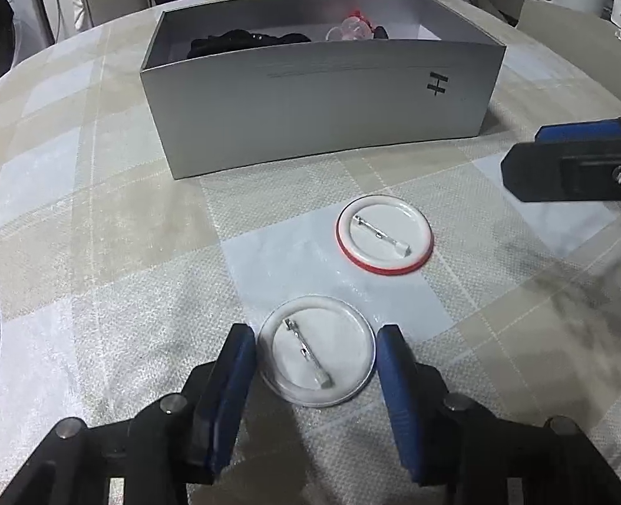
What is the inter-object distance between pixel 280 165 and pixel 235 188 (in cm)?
2.7

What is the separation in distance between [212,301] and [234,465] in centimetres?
6.4

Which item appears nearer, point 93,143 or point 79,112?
point 93,143

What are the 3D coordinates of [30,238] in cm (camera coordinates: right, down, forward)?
(-15.4, -0.7, 15.6)

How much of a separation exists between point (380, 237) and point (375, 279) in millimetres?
20

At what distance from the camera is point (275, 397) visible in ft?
0.384

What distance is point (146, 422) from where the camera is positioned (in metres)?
0.070

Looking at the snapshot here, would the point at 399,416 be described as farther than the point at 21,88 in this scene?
No

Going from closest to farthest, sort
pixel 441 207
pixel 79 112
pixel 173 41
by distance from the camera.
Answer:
1. pixel 441 207
2. pixel 173 41
3. pixel 79 112

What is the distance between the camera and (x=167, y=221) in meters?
0.162

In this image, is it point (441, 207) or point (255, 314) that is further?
point (441, 207)

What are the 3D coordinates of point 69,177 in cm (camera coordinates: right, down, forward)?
(-14.8, -4.5, 18.4)

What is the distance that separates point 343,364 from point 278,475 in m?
0.045

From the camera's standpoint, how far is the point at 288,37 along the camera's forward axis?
0.527ft

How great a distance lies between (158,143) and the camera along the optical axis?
0.198 metres

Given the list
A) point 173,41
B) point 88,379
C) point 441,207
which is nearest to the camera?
point 88,379

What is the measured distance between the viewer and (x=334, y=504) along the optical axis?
0.313 ft

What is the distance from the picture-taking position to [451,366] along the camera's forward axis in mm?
123

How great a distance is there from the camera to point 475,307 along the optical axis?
0.137 m

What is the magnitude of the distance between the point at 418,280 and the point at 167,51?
0.184 m

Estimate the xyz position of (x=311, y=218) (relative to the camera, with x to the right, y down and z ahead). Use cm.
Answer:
(0.1, -1.5, 16.4)

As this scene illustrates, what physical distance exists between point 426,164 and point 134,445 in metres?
0.183

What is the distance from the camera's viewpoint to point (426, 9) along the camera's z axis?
207 mm
